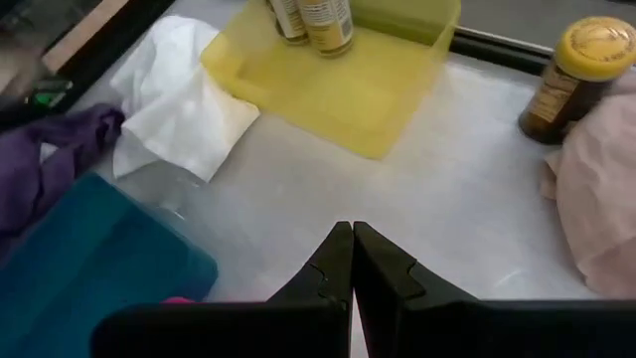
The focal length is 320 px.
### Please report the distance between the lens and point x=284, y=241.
The camera is 34.1 centimeters from point x=284, y=241.

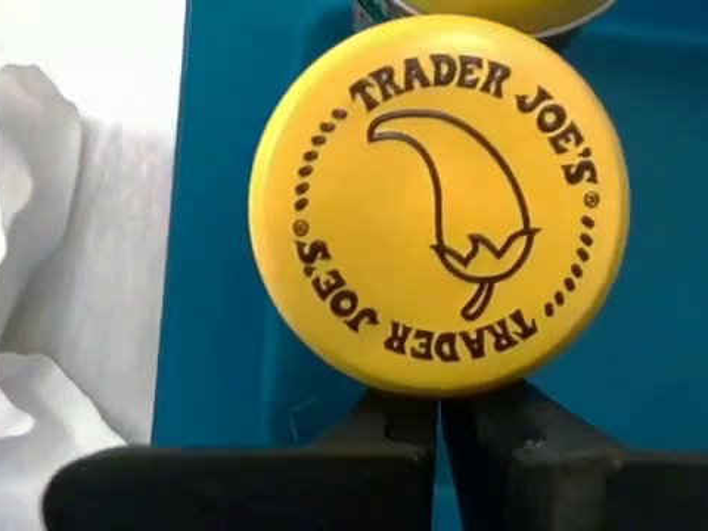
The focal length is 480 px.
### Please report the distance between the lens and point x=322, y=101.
The camera is 6.9 centimeters from point x=322, y=101.

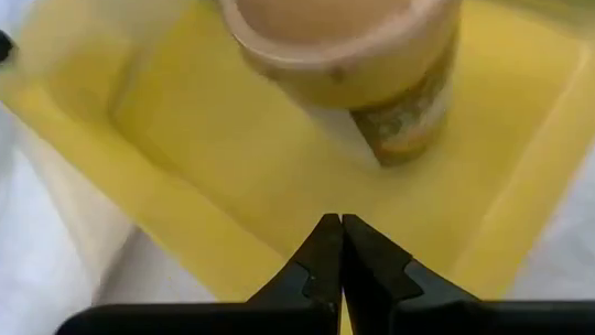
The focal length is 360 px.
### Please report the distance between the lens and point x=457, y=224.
The camera is 16.3 centimeters from point x=457, y=224.

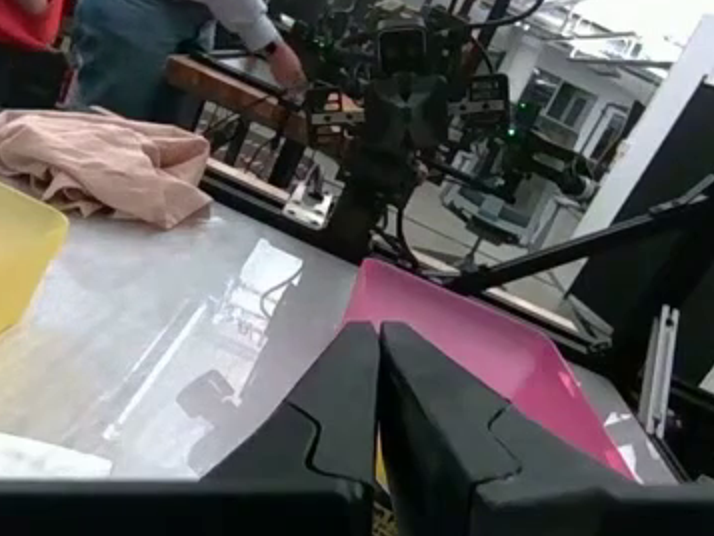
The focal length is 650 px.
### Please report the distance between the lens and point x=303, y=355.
The camera is 51.6 centimeters from point x=303, y=355.

